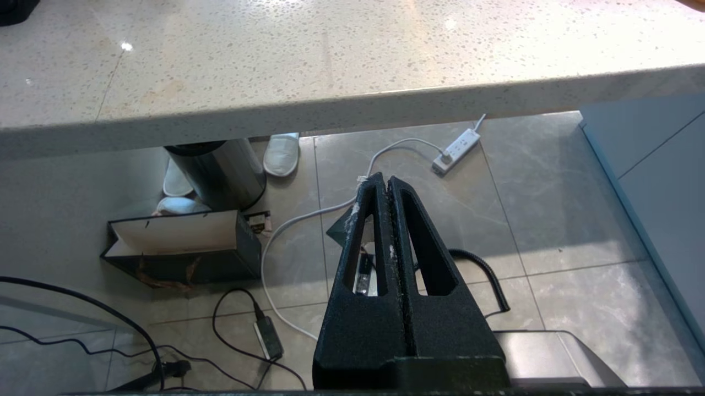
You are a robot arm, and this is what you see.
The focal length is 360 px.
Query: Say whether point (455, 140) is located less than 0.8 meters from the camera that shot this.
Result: No.
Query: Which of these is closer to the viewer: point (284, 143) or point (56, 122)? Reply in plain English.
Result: It's point (56, 122).
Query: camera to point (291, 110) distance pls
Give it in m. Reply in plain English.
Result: 0.297 meters from the camera.
